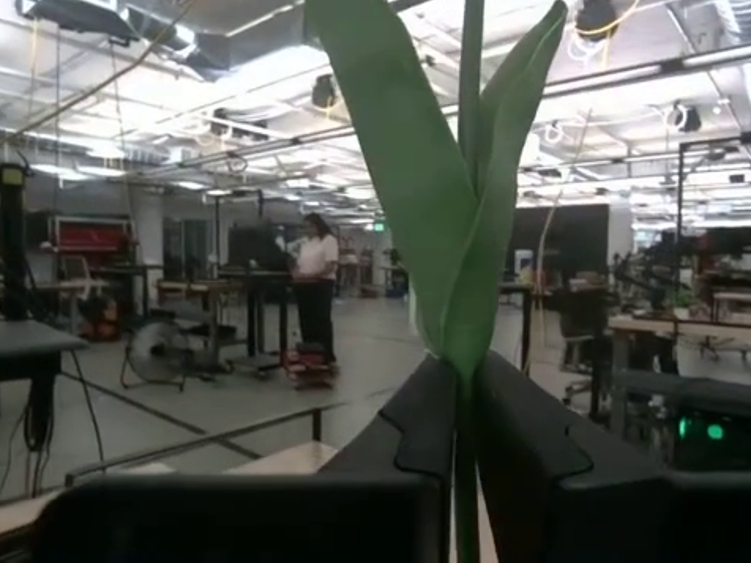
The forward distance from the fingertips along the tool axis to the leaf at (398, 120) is 1 cm.
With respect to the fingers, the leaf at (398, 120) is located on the left.
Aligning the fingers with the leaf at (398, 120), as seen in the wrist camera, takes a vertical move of 5 cm up.
